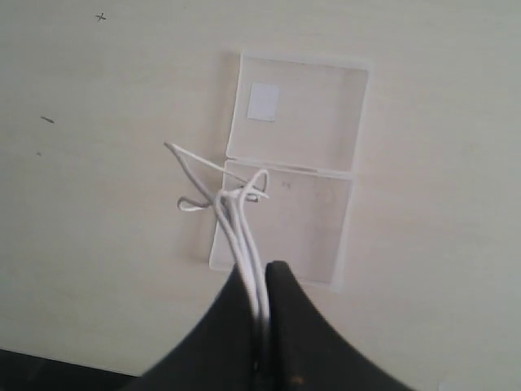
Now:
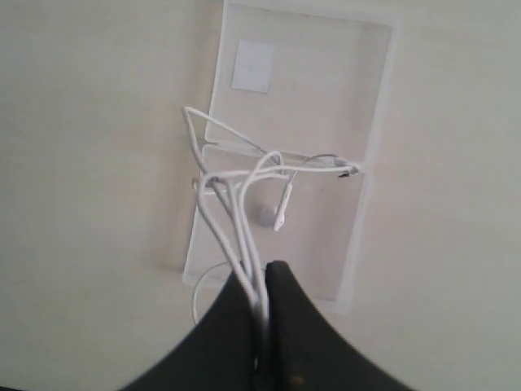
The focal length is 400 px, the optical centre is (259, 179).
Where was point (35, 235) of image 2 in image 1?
[93, 234]
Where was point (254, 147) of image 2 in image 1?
[264, 162]
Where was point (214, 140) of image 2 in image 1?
[233, 156]
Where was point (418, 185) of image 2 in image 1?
[393, 189]
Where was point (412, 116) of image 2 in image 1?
[385, 137]
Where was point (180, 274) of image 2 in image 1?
[207, 264]
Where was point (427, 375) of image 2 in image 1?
[408, 345]
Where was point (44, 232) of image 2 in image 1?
[100, 232]
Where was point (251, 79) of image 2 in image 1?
[261, 111]
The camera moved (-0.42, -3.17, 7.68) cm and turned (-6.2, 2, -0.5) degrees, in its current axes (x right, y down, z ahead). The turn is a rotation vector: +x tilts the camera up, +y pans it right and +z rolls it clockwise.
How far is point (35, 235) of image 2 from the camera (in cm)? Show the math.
Match in image 1: (93, 234)
Lens distortion: small
Without the rotation = (93, 234) rotated by (6.2, -2, 0.5) degrees = (78, 189)
Shift in y = 189 − 235 = -46 px
Pixels from centre = 189 − 179 = 10 px
Depth = (focal length × move down − pixels from centre × move ahead) ÷ shift = (400 × (-3.17) − 10 × 7.68) ÷ (-46) = (-1268 − 76.8) ÷ (-46) = -1344.8 ÷ (-46) = 29.2 cm
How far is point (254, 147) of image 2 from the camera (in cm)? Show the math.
Match in image 1: (264, 162)
Lens distortion: small
Without the rotation = (264, 162) rotated by (6.2, -2, 0.5) degrees = (250, 118)
Shift in y = 118 − 147 = -29 px
Pixels from centre = 118 − 179 = -61 px
Depth = (focal length × move down − pixels from centre × move ahead) ÷ shift = (400 × (-3.17) − (-61) × 7.68) ÷ (-29) = (-1268 − (-468.48)) ÷ (-29) = -799.52 ÷ (-29) = 27.6 cm
